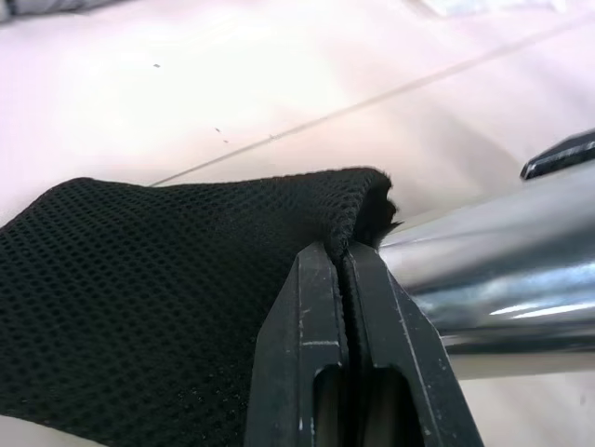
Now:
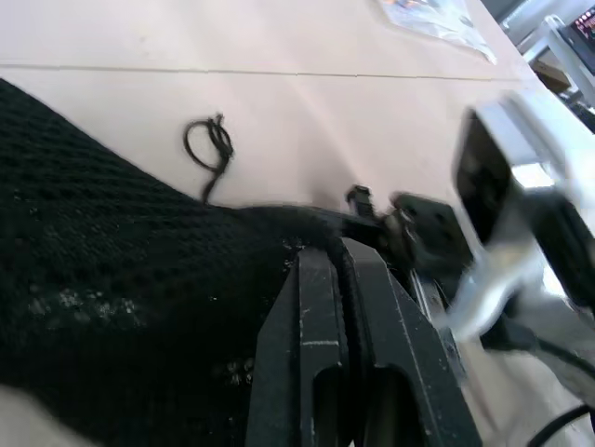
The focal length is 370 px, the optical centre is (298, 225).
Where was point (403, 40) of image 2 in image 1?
[456, 28]
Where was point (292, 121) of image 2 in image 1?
[377, 156]
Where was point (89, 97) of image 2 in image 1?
hidden
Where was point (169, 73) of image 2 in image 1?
[249, 150]
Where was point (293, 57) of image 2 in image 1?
[355, 90]
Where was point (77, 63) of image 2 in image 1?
[171, 172]
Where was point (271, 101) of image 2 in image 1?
[349, 142]
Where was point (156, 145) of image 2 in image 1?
hidden
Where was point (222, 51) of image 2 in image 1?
[289, 110]
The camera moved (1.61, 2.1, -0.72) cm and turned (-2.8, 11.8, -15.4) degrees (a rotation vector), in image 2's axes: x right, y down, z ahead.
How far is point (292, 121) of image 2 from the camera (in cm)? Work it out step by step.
In image 1: (377, 156)
Lens distortion: small
With the camera's turn undone = (377, 156) rotated by (2.8, -11.8, 15.4) degrees = (318, 152)
Disparity in y = 152 − 121 = 31 px
Pixels from centre = 152 − 225 = -73 px
Depth = (focal length × move down − pixels from centre × move ahead) / disparity = (370 × 2.1 − (-73) × (-0.72)) / 31 = (777 − 52.56) / 31 = 724.44 / 31 = 23.4 cm
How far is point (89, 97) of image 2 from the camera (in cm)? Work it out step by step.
In image 1: hidden, so can't triangulate
Depth ≈ 16.6 cm
